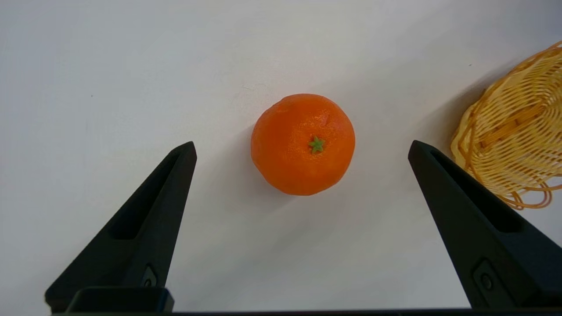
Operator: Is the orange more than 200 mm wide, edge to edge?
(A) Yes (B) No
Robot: (B)
